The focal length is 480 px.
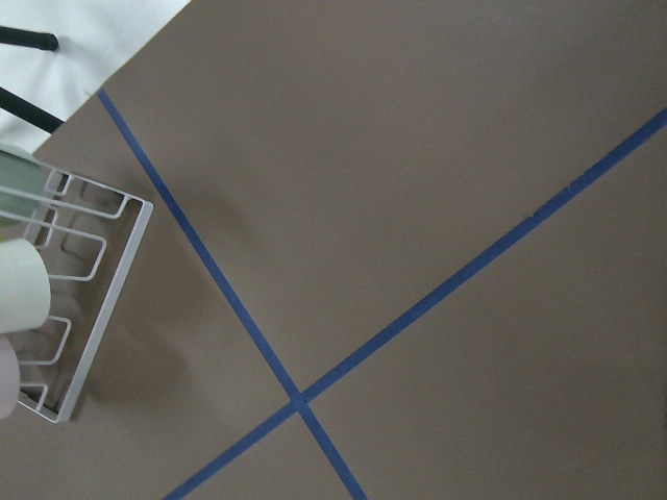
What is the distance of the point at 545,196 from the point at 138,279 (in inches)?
13.33

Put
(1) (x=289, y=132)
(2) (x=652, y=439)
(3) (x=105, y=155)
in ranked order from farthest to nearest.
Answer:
(3) (x=105, y=155) > (1) (x=289, y=132) > (2) (x=652, y=439)

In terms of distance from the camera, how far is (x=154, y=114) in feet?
1.450

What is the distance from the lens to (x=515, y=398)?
1.123ft

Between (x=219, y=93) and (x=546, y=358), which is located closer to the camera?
(x=546, y=358)

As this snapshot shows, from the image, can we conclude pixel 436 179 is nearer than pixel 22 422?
Yes

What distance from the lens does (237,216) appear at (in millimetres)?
410

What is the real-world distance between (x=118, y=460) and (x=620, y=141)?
1.529 feet

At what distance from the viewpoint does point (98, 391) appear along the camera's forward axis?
415 millimetres

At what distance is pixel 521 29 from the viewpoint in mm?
379

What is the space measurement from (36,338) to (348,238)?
29.7cm

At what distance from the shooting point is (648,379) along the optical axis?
1.068ft

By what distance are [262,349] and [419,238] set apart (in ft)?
0.501

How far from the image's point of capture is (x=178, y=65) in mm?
444

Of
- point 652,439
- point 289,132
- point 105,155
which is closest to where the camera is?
point 652,439

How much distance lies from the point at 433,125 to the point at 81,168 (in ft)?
1.045

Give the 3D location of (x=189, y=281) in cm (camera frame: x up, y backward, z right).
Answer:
(-2.5, -41.1, -12.3)

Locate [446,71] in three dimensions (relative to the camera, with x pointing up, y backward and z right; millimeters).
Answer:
(145, -387, 90)

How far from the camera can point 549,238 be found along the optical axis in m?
0.352

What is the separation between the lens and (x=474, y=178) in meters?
0.370

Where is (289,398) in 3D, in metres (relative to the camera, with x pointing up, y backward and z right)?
(-0.114, -0.378, -0.035)

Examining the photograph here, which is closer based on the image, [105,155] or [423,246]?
[423,246]

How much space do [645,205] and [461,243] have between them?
129mm
